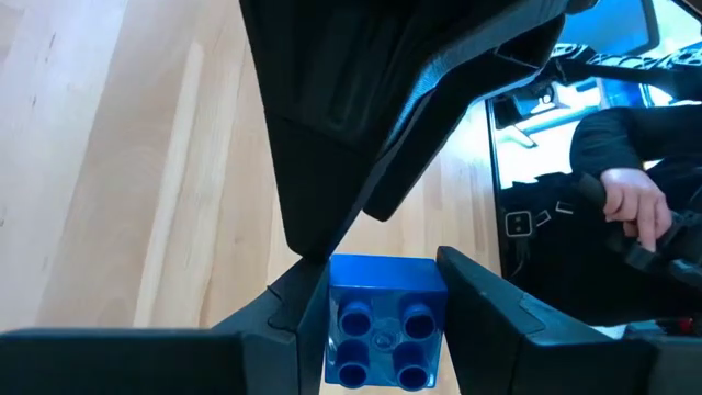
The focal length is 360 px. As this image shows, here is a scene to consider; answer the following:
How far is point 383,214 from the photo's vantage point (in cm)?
14.1

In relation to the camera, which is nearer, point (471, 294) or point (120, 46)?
point (471, 294)

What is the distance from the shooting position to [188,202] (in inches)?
10.53

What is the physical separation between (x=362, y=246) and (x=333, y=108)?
32.5 cm

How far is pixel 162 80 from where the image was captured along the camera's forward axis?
27.1 centimetres

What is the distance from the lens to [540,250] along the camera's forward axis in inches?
26.43

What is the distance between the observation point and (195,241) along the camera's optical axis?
0.266m

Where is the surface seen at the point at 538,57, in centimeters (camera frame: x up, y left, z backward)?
(4.8, -6.2, -11.8)

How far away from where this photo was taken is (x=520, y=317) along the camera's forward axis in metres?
0.064

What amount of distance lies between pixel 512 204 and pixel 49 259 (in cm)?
68.4

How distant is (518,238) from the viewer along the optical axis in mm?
648

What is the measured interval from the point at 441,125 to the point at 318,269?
74 millimetres

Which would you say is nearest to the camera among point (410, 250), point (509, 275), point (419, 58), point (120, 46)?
point (419, 58)

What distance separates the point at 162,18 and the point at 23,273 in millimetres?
208

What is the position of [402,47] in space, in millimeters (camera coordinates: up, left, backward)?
(28, -9, -64)

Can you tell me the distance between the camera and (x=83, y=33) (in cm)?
23.9

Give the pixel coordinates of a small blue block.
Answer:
[383,318]

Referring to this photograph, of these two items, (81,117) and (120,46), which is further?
(120,46)
